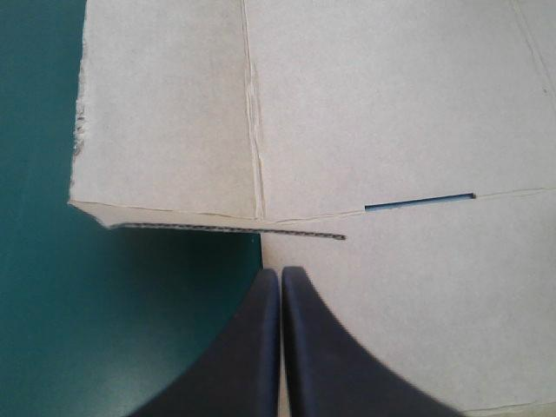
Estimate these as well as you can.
<question>Horizontal and vertical move so the jaws point at the teal-green cover @ 104,330? [cm] Digits only. Count right and up as positive.</question>
<answer>-9.2, -8.3</answer>
<question>Distance the end effector must still advance to draw level with the teal-green cover @ 104,330? [cm] Digits only.</question>
<answer>9.1</answer>
